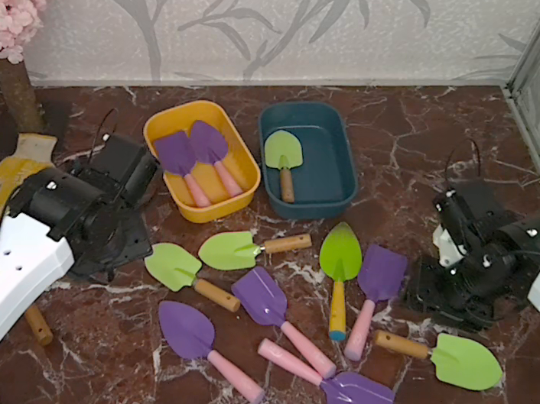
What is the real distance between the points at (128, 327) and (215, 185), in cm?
30.1
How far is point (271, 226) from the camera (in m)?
1.01
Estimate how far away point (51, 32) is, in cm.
117.0
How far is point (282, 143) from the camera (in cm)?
111.8
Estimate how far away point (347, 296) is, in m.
0.92
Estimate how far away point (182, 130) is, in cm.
113.1
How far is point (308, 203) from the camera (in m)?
1.01
